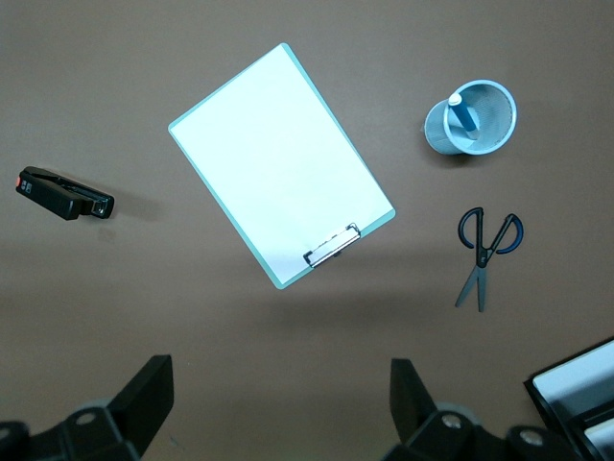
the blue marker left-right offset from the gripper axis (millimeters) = right by 192
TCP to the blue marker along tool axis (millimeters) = 303
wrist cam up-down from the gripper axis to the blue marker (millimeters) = up by 179
